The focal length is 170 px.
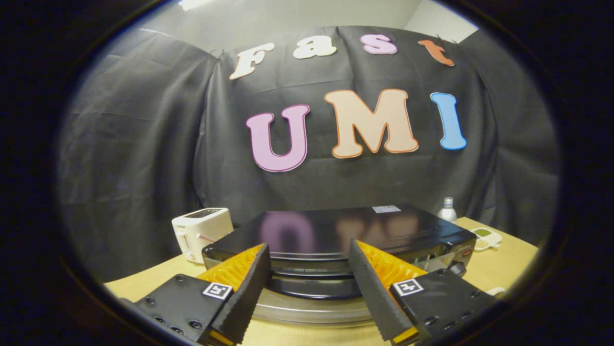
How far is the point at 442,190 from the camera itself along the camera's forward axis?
53.3cm

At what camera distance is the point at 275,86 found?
2.285ft

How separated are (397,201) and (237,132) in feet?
2.516

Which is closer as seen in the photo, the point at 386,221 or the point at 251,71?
the point at 386,221

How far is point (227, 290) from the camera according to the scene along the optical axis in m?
0.059

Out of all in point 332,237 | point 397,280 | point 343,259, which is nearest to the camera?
point 397,280

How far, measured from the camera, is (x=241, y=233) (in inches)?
9.06

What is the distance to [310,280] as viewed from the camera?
13.5 centimetres

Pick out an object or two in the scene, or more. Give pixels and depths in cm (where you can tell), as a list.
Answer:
- white pop-up toaster (201, 236): 33.6 cm
- wooden table (503, 267)
- black toaster oven (340, 230): 22.5 cm
- pale cap (448, 201): 31.3 cm
- small white dish (486, 238)

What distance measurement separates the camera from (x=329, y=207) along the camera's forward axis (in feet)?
2.103

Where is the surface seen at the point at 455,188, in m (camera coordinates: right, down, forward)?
(0.621, 0.069, 0.516)

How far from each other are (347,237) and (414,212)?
0.152m

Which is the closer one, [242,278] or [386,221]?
[242,278]

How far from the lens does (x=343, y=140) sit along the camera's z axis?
0.615 meters

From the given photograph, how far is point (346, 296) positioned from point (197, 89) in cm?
115.5

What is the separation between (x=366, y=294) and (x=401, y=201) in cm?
59.5

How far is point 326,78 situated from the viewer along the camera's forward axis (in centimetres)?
63.5

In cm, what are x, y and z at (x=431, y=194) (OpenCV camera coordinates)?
(49.5, 9.2, 54.7)
